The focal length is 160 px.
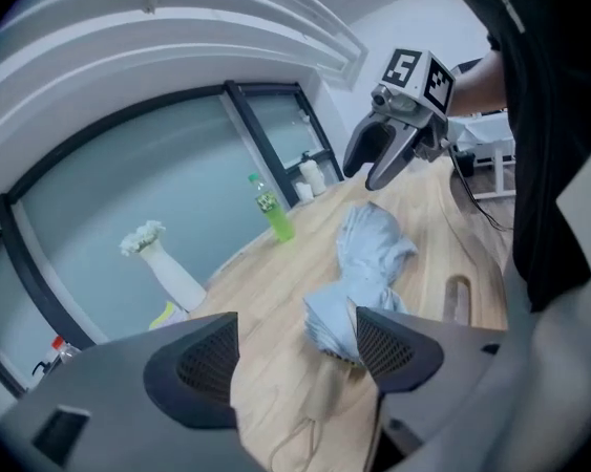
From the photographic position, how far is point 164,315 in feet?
1.397

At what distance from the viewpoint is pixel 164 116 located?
27.26 inches

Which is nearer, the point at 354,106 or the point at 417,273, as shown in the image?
the point at 417,273

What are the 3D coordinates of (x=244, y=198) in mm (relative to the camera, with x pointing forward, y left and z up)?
(1107, 378, 273)

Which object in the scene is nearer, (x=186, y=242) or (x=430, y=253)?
(x=430, y=253)

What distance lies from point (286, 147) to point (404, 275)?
149.8 cm

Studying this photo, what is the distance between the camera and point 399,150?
153 millimetres

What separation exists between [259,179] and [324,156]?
1.507 metres

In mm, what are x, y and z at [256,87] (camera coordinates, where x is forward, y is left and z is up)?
(1057, 342, 1321)

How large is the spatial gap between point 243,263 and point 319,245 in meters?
0.305

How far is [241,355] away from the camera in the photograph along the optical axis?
9.00 inches

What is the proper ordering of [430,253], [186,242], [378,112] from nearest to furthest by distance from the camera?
[378,112]
[430,253]
[186,242]

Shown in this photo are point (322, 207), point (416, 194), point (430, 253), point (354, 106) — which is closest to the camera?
point (430, 253)

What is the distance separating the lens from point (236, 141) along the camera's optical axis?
1.067 metres

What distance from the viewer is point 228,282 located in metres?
0.487

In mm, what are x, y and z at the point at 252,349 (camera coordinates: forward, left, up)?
(232, 72, -194)

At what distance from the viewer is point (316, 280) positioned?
0.312 meters

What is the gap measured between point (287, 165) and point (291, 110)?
0.731 metres

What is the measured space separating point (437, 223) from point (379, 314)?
30.5cm

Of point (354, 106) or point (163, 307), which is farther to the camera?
point (354, 106)

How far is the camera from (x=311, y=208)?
2.404 feet

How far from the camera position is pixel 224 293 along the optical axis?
443mm

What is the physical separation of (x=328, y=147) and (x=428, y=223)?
1789mm
